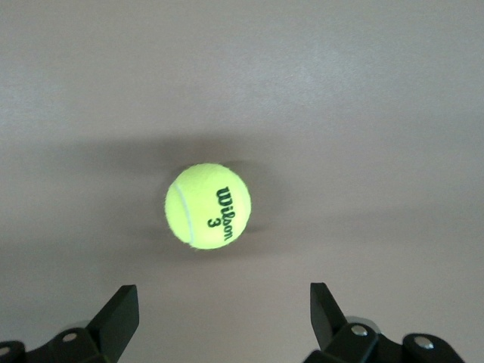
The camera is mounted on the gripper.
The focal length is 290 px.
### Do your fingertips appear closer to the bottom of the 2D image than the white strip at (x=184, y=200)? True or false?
True

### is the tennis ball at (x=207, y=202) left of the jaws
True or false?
True

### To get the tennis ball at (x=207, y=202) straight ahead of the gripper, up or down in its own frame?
Up

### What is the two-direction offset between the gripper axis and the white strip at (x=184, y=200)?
Left by 3.2cm and up by 4.0cm

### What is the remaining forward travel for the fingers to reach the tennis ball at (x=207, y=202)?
5.2cm

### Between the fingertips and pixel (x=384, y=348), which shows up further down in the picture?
Pixel (x=384, y=348)

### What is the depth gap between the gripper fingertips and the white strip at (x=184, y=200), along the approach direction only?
5.6cm

